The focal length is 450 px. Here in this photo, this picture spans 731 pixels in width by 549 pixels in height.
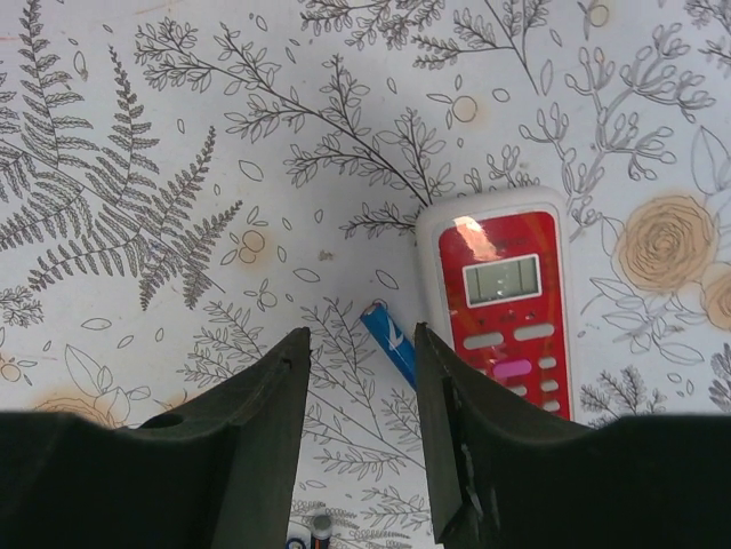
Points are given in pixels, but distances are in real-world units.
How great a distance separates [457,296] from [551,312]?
0.035 meters

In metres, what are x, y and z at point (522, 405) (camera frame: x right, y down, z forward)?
(0.030, 0.024, 0.085)

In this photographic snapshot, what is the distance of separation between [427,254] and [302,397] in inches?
2.66

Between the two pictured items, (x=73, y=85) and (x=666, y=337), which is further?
(x=666, y=337)

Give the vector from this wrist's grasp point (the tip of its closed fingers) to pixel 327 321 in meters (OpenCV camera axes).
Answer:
(-0.014, -0.002, 0.035)

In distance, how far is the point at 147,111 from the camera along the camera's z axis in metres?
0.162

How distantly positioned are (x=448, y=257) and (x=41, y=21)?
164mm

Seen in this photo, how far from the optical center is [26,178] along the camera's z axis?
168 millimetres

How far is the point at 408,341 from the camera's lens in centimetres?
18.2

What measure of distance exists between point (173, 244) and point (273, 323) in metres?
0.050

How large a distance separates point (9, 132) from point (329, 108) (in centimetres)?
11.9

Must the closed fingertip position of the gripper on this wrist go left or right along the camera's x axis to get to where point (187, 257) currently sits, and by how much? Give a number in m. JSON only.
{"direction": "left", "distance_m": 0.069}

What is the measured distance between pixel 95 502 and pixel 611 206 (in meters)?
0.184

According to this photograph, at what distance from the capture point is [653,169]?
0.168 meters

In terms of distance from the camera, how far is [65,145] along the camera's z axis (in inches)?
6.49

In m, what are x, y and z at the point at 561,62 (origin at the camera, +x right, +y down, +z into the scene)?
(0.069, -0.077, 0.158)

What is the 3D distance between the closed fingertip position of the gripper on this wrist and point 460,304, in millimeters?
41

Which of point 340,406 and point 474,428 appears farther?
point 340,406

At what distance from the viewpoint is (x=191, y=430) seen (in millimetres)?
67

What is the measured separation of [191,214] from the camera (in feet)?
0.564

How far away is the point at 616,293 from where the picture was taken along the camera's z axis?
18.1 centimetres

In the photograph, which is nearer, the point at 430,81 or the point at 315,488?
the point at 430,81

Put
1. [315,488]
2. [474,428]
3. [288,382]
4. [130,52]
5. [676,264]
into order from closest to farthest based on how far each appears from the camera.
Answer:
1. [474,428]
2. [288,382]
3. [130,52]
4. [676,264]
5. [315,488]

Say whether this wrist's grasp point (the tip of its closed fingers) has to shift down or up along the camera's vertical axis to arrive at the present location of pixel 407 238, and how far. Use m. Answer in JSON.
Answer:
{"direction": "up", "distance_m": 0.035}

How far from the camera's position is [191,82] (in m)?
0.160

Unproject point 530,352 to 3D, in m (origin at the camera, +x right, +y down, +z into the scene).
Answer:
(0.062, 0.028, 0.169)

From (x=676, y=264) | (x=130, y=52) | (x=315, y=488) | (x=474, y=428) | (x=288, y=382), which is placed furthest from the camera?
(x=315, y=488)
